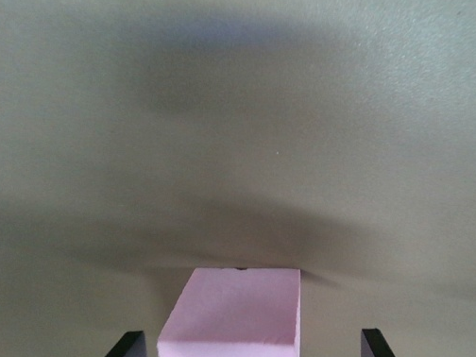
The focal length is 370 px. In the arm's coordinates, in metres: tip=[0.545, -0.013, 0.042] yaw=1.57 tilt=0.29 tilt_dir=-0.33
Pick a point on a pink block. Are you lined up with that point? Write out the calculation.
Pink block: pixel (231, 347)
Where the gripper would land: (255, 334)
Offset right in the picture ~ -0.009 m
Offset up in the picture ~ 0.003 m
Picture right, in the arm's axes = (cos(yaw), sin(yaw)) = (cos(1.57), sin(1.57)) = (0.001, 1.000)
Picture up, in the arm's axes = (-sin(yaw), cos(yaw)) = (-1.000, 0.001)
Move = offset right * picture right + offset up * picture up = -0.009 * (0.001, 1.000) + 0.003 * (-1.000, 0.001) = (-0.003, -0.009) m
Goal = tip + move = (0.545, -0.013) + (-0.003, -0.009) = (0.542, -0.022) m
Distance to move = sqrt((-0.003)**2 + (-0.009)**2) = 0.009 m
Lined up (within 0.02 m)? 0.009 < 0.02, so yes
